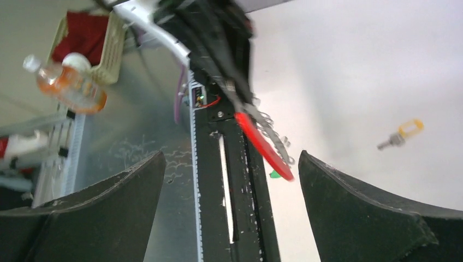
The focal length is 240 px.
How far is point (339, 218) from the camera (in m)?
0.092
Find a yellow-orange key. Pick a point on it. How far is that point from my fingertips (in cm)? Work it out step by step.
Where the fingertips would meet: at (230, 157), depth ≈ 14.9 cm
Yellow-orange key: at (412, 127), depth ≈ 47.4 cm
Forward = object depth - fingertip depth = 47.4 - 14.9 = 32.5 cm
Right of the fingertips ≈ 36.6 cm
Down from the fingertips ≈ -2.3 cm
Total distance = √(forward² + right² + down²) = √(32.5² + 36.6² + (-2.3)²) = 49.0 cm
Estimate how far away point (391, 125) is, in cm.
48.6
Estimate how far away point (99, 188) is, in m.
0.089
